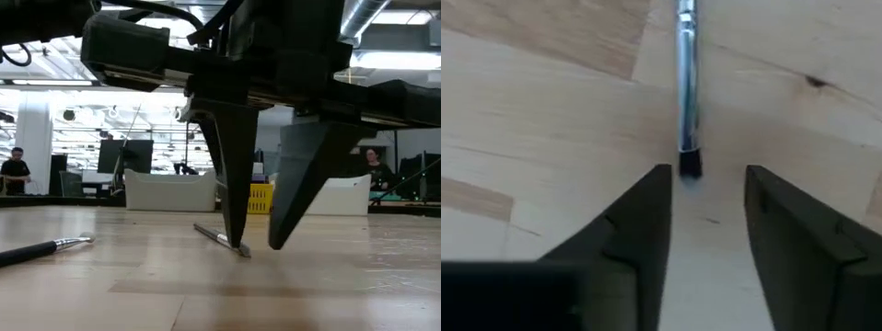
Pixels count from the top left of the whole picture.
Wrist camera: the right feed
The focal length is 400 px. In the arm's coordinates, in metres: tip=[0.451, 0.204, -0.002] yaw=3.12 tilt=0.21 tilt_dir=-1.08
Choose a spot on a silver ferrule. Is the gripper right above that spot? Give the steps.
Silver ferrule: at (685, 73)
Spot straight below the gripper: (710, 173)
Gap right in the picture ≈ -0.008 m
Gap up in the picture ≈ 0.028 m
Picture right, in the arm's axes = (cos(yaw), sin(yaw)) = (cos(3.12), sin(3.12)) = (-1.000, 0.022)
Picture up, in the arm's axes = (-sin(yaw), cos(yaw)) = (-0.022, -1.000)
Move = gap right · picture right + gap up · picture up = -0.008 · (-1.000, 0.022) + 0.028 · (-0.022, -1.000) = (0.007, -0.028) m
New position = tip + move = (0.451, 0.204) + (0.007, -0.028) = (0.458, 0.176) m
Distance to move = √(0.007² + (-0.028)²) = 0.029 m
Lined up (within 0.02 m)? 0.029 ≥ 0.02, so no
